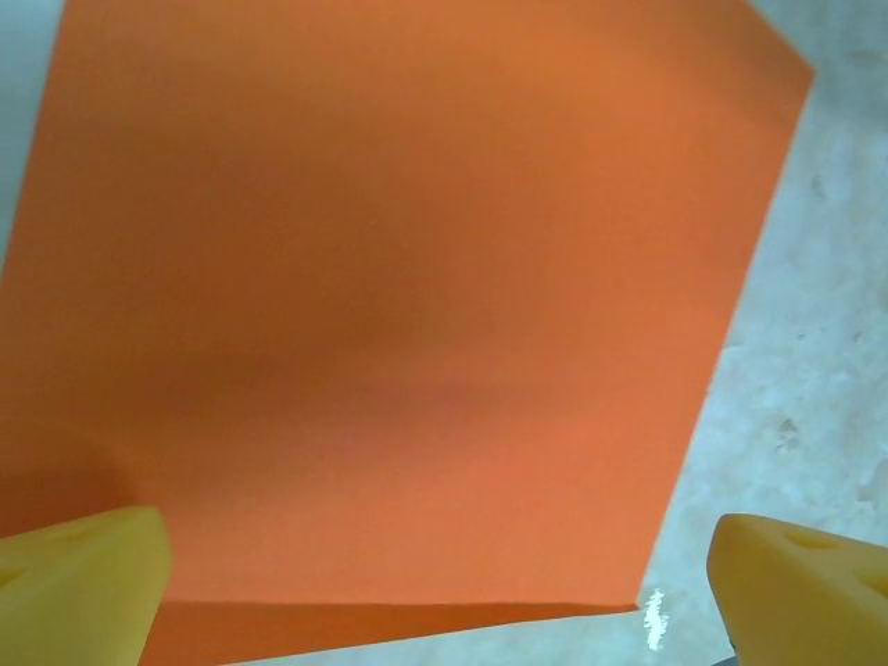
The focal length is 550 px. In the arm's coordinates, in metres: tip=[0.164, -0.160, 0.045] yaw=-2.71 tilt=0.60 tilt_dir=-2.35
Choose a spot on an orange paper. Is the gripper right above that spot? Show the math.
Orange paper: at (371, 278)
Spot straight below the gripper: (354, 455)
Gap right in the image ≈ 0.005 m
Gap up in the image ≈ 0.040 m
Image right, in the arm's axes = (cos(yaw), sin(yaw)) = (cos(-2.71), sin(-2.71)) = (-0.908, -0.418)
Image up, in the arm's axes = (-sin(yaw), cos(yaw)) = (0.418, -0.908)
Move = gap right · image right + gap up · image up = 0.005 · (-0.908, -0.418) + 0.040 · (0.418, -0.908) = (0.012, -0.038) m
Goal = tip + move = (0.164, -0.160) + (0.012, -0.038) = (0.176, -0.198) m
Distance to move = √(0.012² + (-0.038)²) = 0.040 m
Lined up (within 0.02 m)? 0.040 ≥ 0.02, so no
